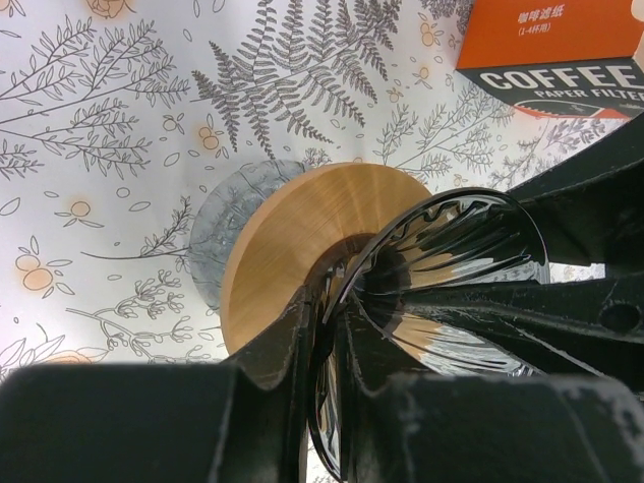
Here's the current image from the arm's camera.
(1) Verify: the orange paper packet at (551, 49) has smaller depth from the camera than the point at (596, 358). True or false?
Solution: false
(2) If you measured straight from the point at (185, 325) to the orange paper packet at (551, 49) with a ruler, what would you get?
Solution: About 29.0 centimeters apart.
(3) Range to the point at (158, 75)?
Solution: Roughly 21.4 centimeters.
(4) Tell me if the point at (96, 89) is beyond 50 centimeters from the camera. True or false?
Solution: false
